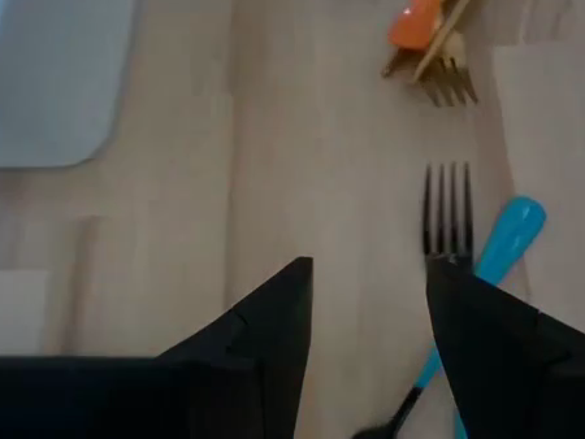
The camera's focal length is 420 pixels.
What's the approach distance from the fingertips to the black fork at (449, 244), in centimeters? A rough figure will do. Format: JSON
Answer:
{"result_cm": 8}
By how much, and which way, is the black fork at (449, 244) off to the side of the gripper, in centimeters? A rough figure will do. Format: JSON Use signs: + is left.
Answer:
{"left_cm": -4}
